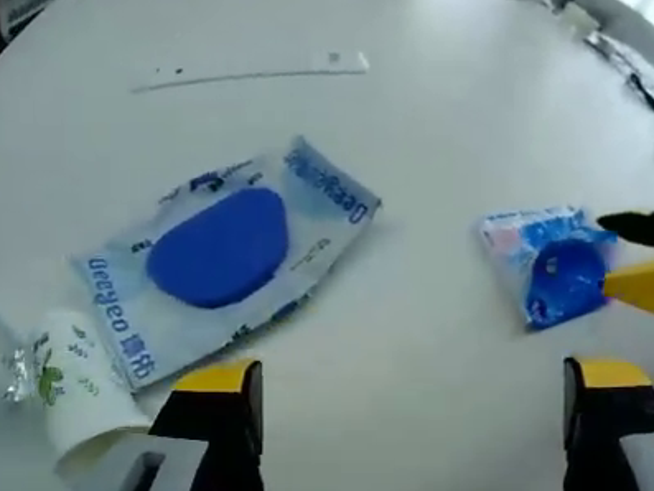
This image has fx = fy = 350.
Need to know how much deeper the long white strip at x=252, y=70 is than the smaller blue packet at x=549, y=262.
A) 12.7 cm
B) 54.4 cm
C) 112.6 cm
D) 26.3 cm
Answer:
A) 12.7 cm
